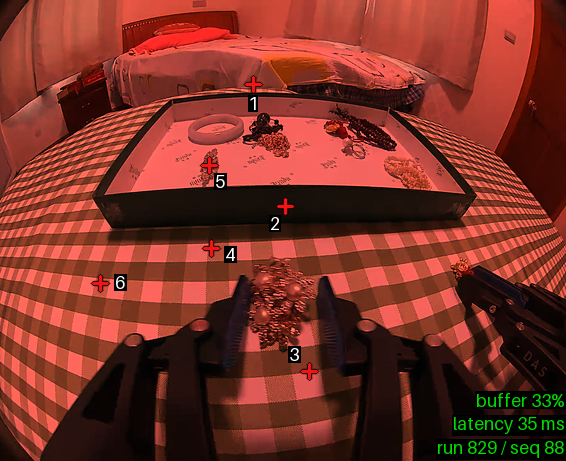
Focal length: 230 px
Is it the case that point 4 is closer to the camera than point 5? yes
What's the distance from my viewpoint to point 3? around 10.0 cm
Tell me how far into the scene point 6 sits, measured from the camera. around 11.6 cm
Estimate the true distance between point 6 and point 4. around 8.7 cm
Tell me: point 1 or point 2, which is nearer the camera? point 2
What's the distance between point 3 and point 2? around 10.1 cm
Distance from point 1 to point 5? around 36.5 cm
